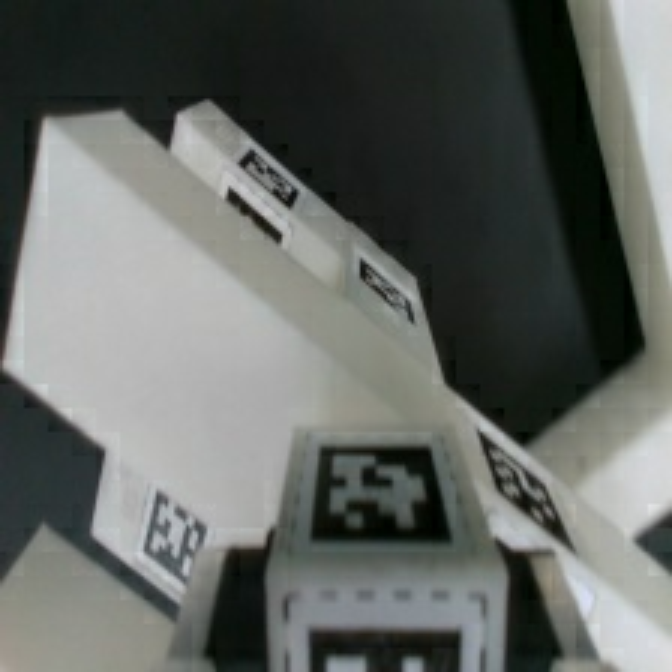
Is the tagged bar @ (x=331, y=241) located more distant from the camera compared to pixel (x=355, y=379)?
Yes.
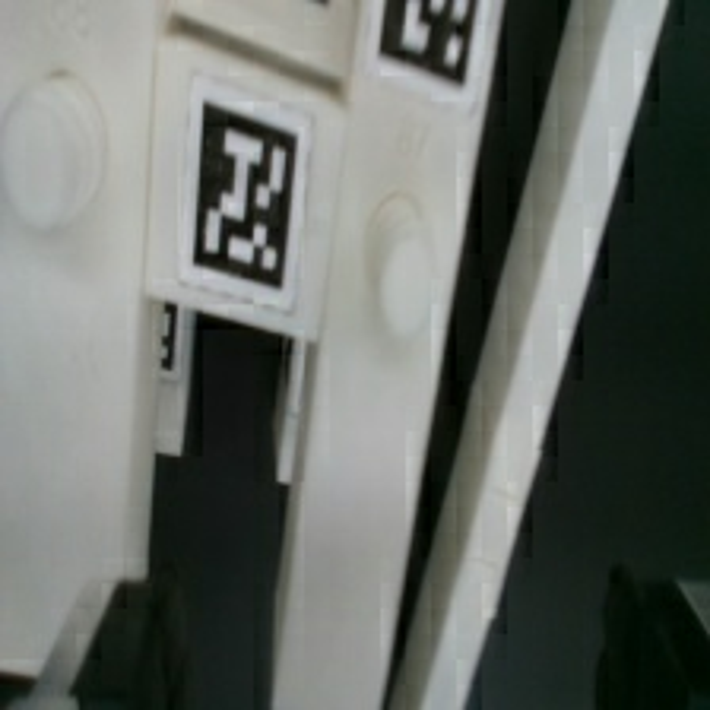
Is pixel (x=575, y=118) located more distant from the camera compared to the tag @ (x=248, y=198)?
Yes.
